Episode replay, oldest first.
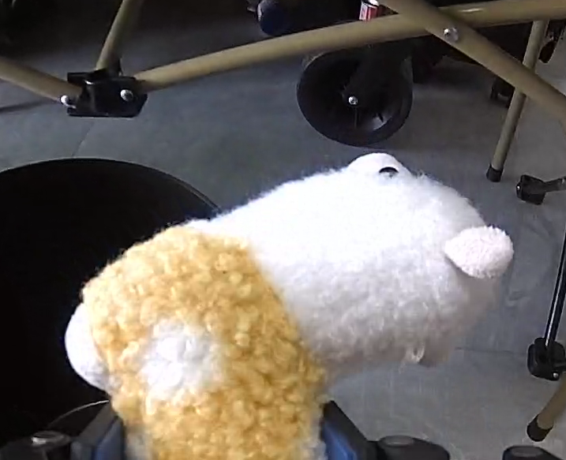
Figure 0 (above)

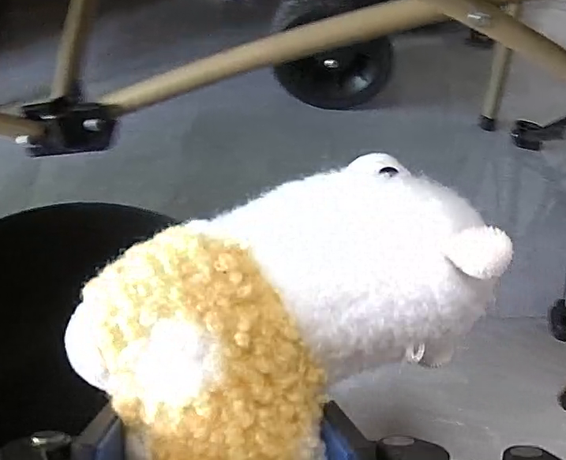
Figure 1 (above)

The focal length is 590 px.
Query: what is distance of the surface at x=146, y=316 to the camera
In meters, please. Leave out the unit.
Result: 0.119
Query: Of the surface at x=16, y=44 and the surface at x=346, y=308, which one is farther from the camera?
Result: surface at x=16, y=44
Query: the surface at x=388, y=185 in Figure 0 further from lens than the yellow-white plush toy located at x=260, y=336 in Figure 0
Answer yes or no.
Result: Yes.
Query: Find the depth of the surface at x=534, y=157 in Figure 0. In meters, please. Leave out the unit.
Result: 0.904
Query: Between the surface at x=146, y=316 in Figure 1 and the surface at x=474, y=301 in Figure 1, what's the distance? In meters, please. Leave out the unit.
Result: 0.075
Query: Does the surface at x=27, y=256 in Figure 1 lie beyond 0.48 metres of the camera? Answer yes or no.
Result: No.
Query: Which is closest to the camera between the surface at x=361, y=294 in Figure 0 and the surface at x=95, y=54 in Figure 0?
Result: surface at x=361, y=294 in Figure 0
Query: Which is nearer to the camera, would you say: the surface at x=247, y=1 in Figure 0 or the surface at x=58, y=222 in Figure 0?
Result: surface at x=58, y=222 in Figure 0
